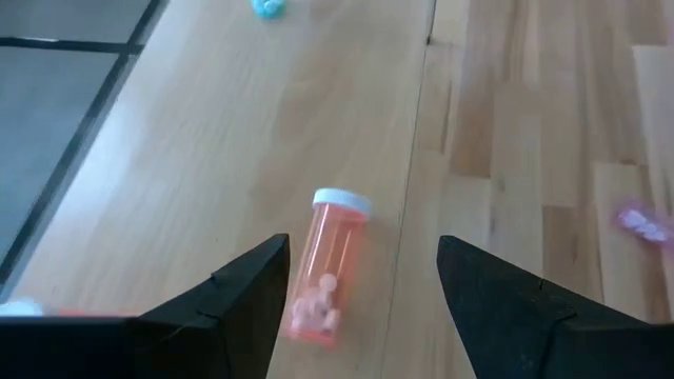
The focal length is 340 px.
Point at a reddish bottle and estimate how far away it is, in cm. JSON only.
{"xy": [328, 267], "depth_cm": 16.1}
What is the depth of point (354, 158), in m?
0.182
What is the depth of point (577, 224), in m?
0.292
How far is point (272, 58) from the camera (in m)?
0.221
